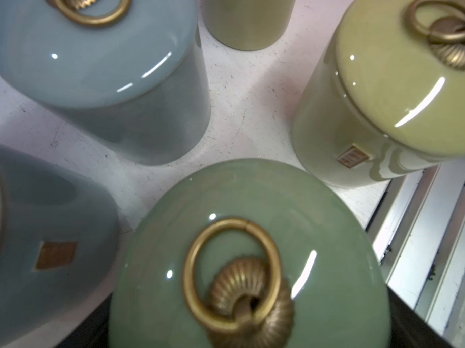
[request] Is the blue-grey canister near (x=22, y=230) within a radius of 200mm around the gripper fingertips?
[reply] yep
